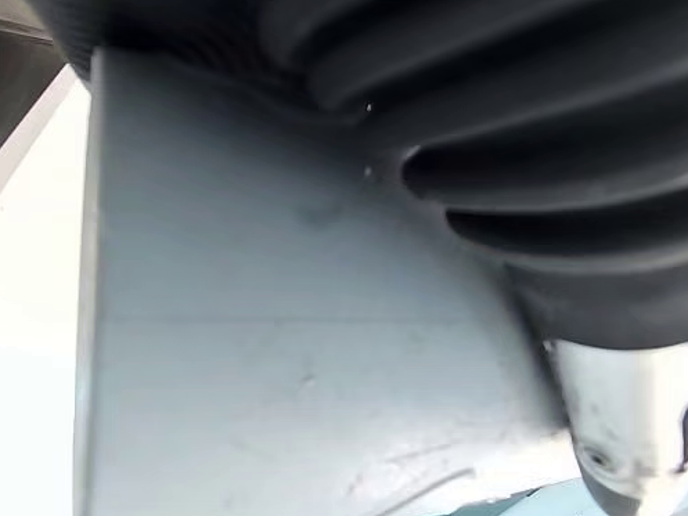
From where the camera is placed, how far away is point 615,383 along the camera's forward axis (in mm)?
74

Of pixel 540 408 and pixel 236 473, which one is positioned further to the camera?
pixel 540 408

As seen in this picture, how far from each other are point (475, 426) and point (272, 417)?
39 mm

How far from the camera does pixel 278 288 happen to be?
6.4cm

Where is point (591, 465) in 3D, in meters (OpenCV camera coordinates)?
(0.050, 0.042, 0.087)

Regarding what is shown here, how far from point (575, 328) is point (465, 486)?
36 mm

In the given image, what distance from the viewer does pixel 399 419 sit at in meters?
0.07

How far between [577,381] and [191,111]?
81mm

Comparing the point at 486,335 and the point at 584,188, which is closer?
the point at 584,188

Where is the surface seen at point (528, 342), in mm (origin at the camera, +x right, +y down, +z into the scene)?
(36, 16, 82)

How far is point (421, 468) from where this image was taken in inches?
2.92

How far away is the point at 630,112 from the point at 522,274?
29 mm

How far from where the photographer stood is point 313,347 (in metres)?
0.07

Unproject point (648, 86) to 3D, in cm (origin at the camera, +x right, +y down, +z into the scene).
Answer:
(3.6, -2.0, 5.0)

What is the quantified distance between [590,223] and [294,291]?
4.4 centimetres

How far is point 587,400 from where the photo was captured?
7.9 cm

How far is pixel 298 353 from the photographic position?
64mm

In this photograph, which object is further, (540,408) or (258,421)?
(540,408)

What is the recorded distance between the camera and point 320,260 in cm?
6.7

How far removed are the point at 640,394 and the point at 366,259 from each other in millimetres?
53

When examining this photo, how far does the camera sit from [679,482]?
8.5 centimetres
